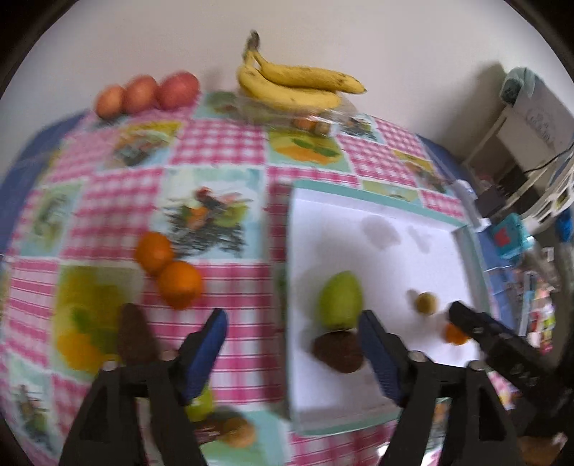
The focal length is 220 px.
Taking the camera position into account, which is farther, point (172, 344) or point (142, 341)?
point (172, 344)

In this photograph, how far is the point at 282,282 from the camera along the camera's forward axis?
196 millimetres

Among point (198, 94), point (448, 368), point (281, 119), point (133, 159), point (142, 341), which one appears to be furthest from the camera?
point (198, 94)

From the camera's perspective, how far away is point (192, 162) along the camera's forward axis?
0.232 meters

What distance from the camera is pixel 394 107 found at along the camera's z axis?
39.6cm

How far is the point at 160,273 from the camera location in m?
0.148

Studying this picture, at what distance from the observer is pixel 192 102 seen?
0.306 metres

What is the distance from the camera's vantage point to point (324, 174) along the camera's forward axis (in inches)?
10.36

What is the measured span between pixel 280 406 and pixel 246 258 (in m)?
0.134

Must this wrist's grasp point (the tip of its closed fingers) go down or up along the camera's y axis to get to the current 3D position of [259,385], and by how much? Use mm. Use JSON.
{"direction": "down", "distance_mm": 71}

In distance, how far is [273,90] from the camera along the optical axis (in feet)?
0.784

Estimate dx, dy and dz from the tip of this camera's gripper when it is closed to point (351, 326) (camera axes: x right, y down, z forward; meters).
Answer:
(0.048, 0.023, 0.030)

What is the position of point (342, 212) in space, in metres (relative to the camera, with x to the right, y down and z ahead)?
(0.059, -0.046, 0.246)

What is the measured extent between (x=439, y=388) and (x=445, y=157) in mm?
625

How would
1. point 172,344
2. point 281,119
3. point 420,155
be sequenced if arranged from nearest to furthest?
point 172,344 → point 281,119 → point 420,155

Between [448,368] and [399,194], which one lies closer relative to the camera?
[448,368]

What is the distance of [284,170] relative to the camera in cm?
25.3

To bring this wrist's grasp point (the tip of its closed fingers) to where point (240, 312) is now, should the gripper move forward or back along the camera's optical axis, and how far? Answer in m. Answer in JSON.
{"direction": "forward", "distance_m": 0.045}

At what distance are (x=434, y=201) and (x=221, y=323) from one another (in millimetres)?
362

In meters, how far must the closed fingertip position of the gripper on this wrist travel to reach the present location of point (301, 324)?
0.056

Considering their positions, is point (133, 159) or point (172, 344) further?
point (133, 159)

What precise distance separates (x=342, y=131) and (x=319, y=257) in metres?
0.273

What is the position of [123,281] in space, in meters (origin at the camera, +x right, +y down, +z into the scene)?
(-0.154, 0.027, 0.159)

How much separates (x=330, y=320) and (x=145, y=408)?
17.3 centimetres

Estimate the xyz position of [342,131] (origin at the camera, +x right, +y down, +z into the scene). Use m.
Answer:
(0.094, -0.218, 0.348)

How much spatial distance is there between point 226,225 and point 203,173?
0.250 ft

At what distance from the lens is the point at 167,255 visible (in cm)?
16.1
